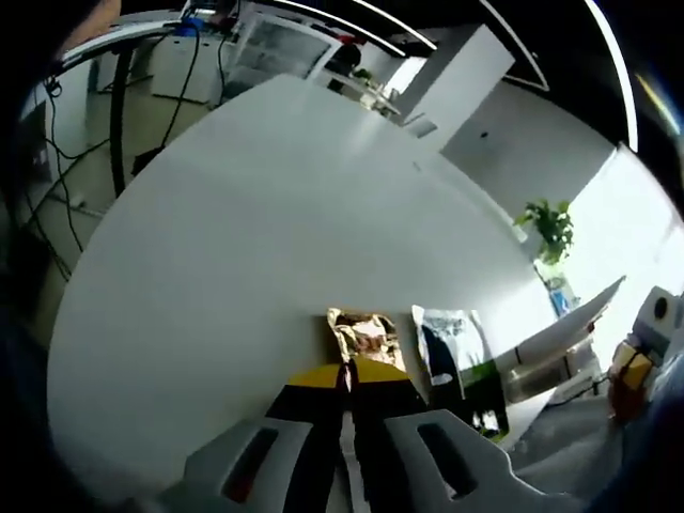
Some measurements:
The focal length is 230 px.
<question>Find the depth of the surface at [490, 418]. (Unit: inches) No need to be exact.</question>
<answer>The camera is 6 in from the surface at [490, 418].</answer>
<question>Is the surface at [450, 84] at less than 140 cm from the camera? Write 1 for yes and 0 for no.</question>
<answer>0</answer>
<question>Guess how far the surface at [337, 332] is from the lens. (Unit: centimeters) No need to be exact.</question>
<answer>13 cm from the camera.</answer>
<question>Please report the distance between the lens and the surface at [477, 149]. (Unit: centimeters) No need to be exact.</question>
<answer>The surface at [477, 149] sits about 273 cm away.</answer>
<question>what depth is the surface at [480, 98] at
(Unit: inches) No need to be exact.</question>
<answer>The depth is 80 in.</answer>
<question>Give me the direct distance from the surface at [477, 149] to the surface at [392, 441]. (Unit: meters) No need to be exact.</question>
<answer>About 3.72 m.</answer>
